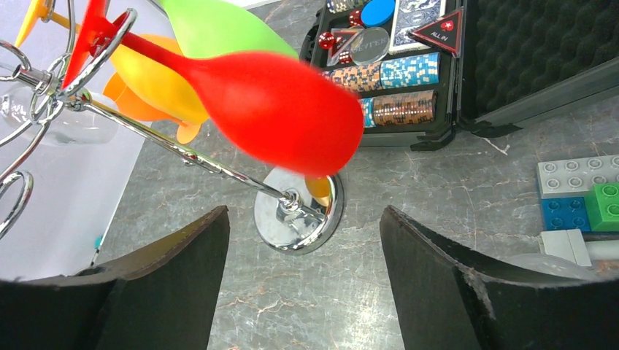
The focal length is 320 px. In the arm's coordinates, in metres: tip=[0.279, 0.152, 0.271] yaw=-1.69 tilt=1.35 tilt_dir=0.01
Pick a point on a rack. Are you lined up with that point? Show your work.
Rack: pixel (297, 218)
Where the gripper would land if it went straight down: (422, 274)
Offset right in the image ≈ -0.154 m
Offset up in the image ≈ 0.084 m
Image right, in the arm's axes = (cos(yaw), sin(yaw)) = (cos(-1.69), sin(-1.69)) = (-0.119, -0.993)
Image up, in the arm's axes = (-sin(yaw), cos(yaw)) = (0.993, -0.119)
Move = offset right × image right + offset up × image up = -0.154 × (-0.119, -0.993) + 0.084 × (0.993, -0.119) = (0.102, 0.143) m
New position = tip + move = (0.279, 0.152) + (0.102, 0.143) = (0.381, 0.295) m
Distance to move = √(0.102² + 0.143²) = 0.176 m
Lined up (within 0.02 m)? 0.176 ≥ 0.02, so no
